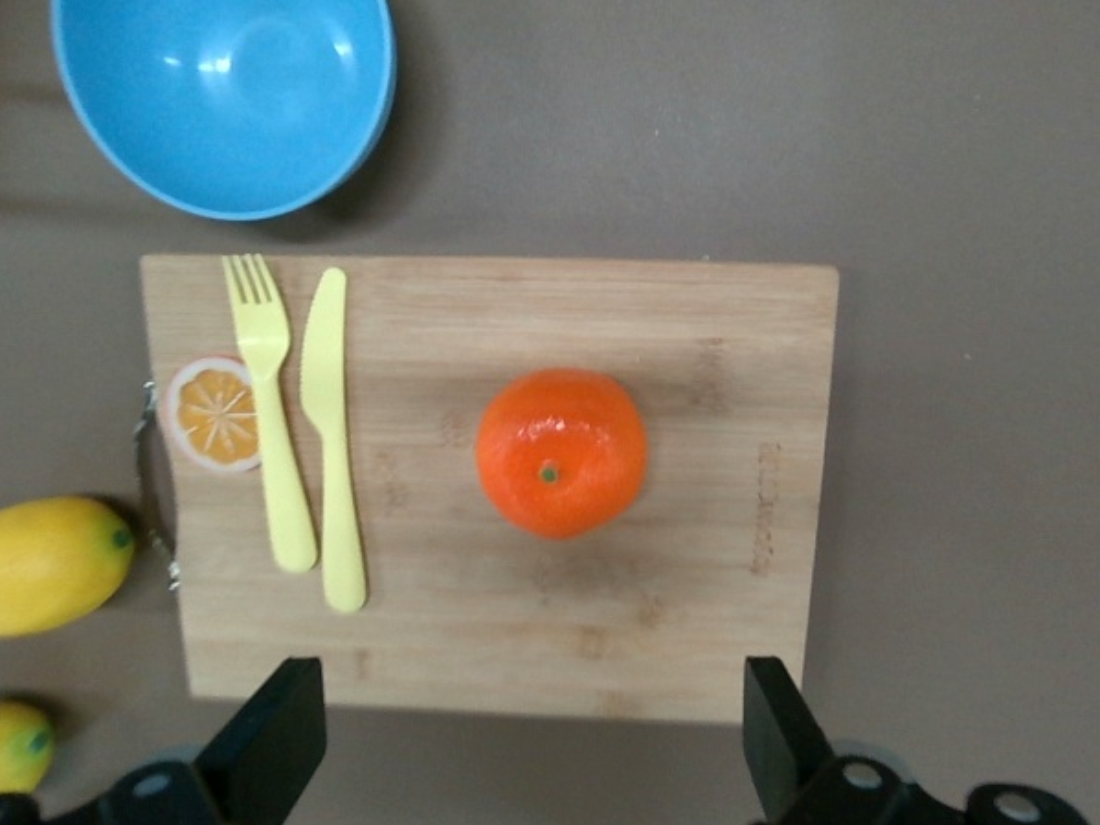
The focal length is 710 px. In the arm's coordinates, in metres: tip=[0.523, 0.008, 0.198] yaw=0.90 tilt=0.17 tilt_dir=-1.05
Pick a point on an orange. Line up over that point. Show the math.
Orange: pixel (561, 436)
Going straight down, the gripper lands at: (574, 479)
Offset right in the picture ≈ -0.005 m
Offset up in the picture ≈ 0.016 m
Picture right, in the arm's axes = (cos(yaw), sin(yaw)) = (cos(0.90), sin(0.90)) = (0.622, 0.783)
Picture up, in the arm's axes = (-sin(yaw), cos(yaw)) = (-0.783, 0.622)
Move = offset right × picture right + offset up × picture up = -0.005 × (0.622, 0.783) + 0.016 × (-0.783, 0.622) = (-0.016, 0.006) m
Target = tip + move = (0.523, 0.008) + (-0.016, 0.006) = (0.507, 0.014) m
Length of the move = √((-0.016)² + 0.006²) = 0.017 m
Lined up before the move (within 0.02 m)? 0.017 < 0.02, so yes
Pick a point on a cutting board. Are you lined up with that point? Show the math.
Cutting board: pixel (634, 620)
Going straight down, the gripper lands at: (574, 479)
Offset right in the picture ≈ 0.024 m
Offset up in the picture ≈ -0.098 m
Picture right, in the arm's axes = (cos(yaw), sin(yaw)) = (cos(0.90), sin(0.90)) = (0.622, 0.783)
Picture up, in the arm's axes = (-sin(yaw), cos(yaw)) = (-0.783, 0.622)
Move = offset right × picture right + offset up × picture up = 0.024 × (0.622, 0.783) + (-0.098) × (-0.783, 0.622) = (0.092, -0.042) m
Target = tip + move = (0.523, 0.008) + (0.092, -0.042) = (0.615, -0.034) m
Length of the move = √(0.092² + (-0.042)²) = 0.101 m
Lined up (within 0.02 m)? 0.101 ≥ 0.02, so no
